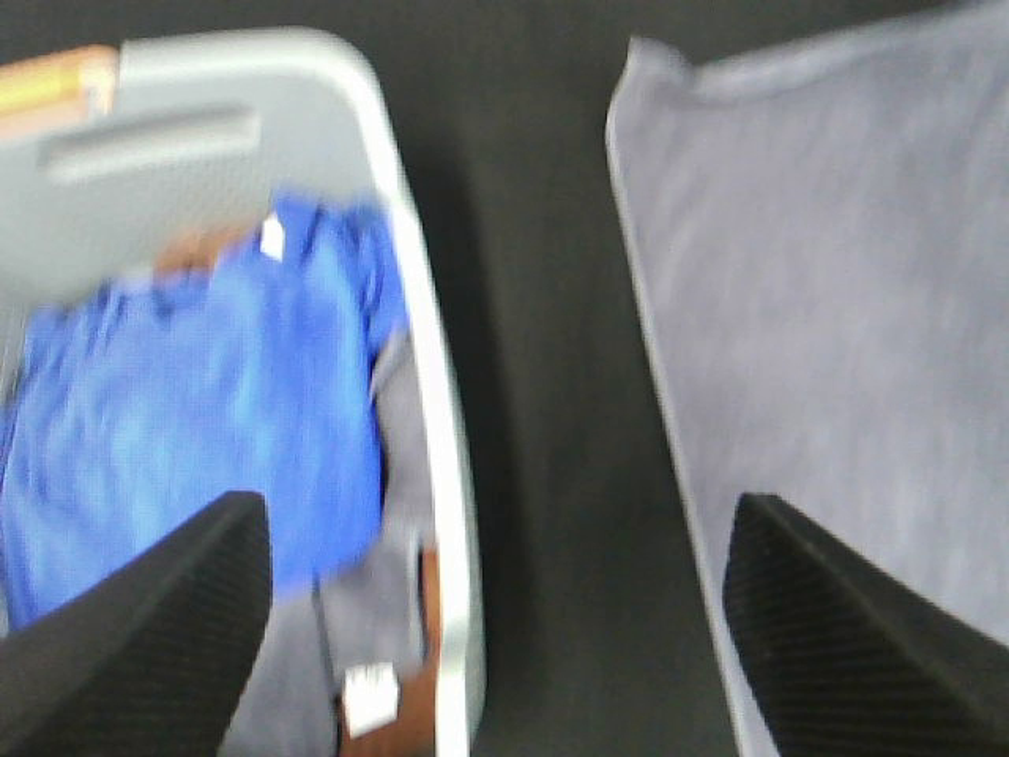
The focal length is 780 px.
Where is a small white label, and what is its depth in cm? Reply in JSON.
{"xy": [369, 686], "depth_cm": 39.1}
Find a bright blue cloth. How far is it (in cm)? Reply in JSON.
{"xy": [174, 393], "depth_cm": 41.0}
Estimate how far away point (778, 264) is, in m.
0.496
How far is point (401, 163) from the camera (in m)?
0.539
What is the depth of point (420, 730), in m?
0.387
